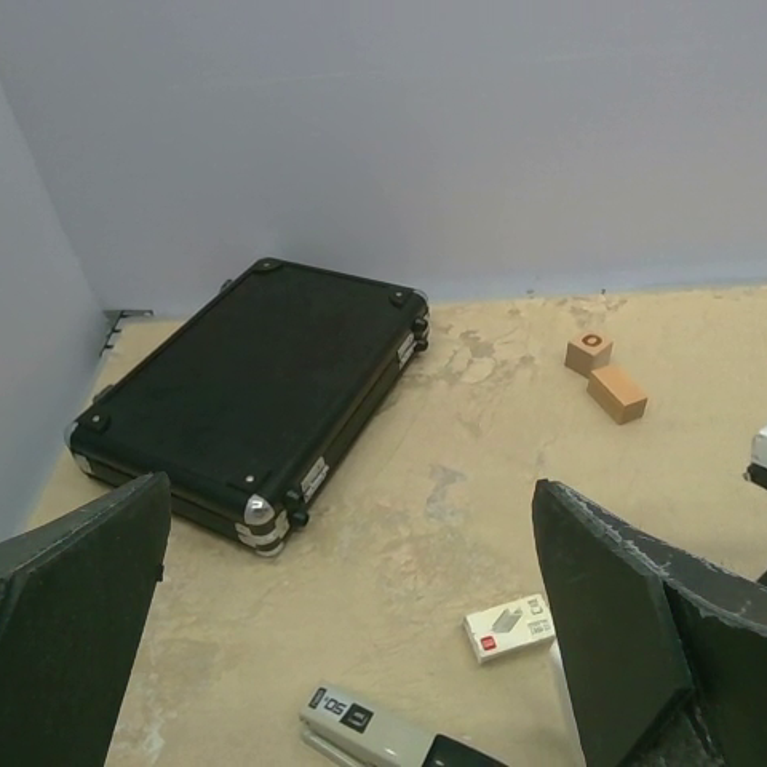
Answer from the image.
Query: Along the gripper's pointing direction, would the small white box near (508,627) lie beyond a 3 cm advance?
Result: yep
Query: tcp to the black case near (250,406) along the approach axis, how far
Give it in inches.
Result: 10 in along the approach axis.
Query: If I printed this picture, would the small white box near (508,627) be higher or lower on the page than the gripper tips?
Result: In the picture, the small white box near (508,627) appears lower than the gripper tips.
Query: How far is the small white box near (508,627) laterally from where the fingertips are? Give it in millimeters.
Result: For the small white box near (508,627): 89 mm right.
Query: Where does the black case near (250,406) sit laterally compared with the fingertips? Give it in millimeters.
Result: That's 101 mm left.
